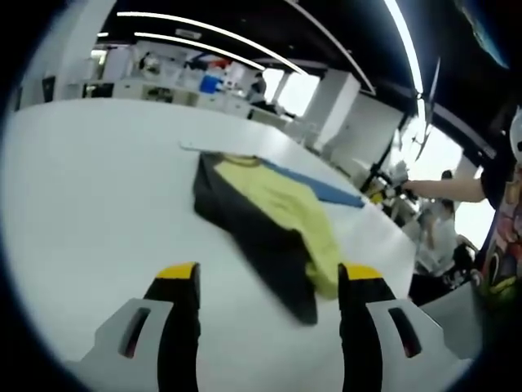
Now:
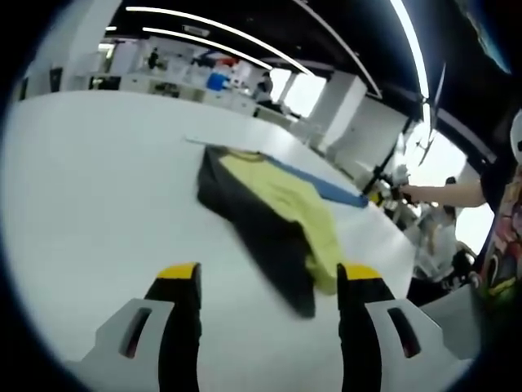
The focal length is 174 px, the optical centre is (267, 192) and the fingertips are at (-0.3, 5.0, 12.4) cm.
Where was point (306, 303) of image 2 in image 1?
[307, 311]
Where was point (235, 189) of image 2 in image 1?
[231, 197]
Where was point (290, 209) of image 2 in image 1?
[288, 215]
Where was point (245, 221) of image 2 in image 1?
[242, 230]
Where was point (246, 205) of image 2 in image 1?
[243, 214]
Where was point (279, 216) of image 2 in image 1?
[277, 223]
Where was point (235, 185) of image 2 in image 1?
[231, 193]
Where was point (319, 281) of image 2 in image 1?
[319, 287]
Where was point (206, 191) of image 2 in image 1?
[202, 200]
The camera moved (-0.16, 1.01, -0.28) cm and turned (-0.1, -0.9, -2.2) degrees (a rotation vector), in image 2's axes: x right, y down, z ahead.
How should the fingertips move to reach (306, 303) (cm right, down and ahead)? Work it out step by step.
Match in image 1: (307, 311)
Lens distortion: too large to triangulate
Depth ≈ 18.0 cm
Right of the camera ≈ 4.8 cm
Down from the camera ≈ 13.9 cm
Offset = (right, down, depth) - fingertips = (4.8, 13.9, 18.0) - (-0.3, 5.0, 12.4) = (5.1, 8.9, 5.6) cm
Is that point where the fingertips would close? no
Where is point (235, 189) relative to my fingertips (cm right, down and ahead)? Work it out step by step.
Match in image 1: (231, 197)
Lens distortion: small
With the camera's turn undone = (231, 197) rotated by (0.1, 0.9, 2.2) degrees = (234, 195)
Parallax in y = 195 - 189 = 6 px, too small to triangulate
Depth ≈ 27.8 cm
Right of the camera = (x - centre x) × depth / focal length = (235 - 267) × 27.8 / 174 = -5.1 cm
Down from the camera = (y - centre y) × depth / focal length = (189 - 192) × 27.8 / 174 = -0.5 cm
Offset = (right, down, depth) - fingertips = (-5.1, -0.5, 27.8) - (-0.3, 5.0, 12.4) = (-4.8, -5.5, 15.4) cm
Is that point where the fingertips would close? no
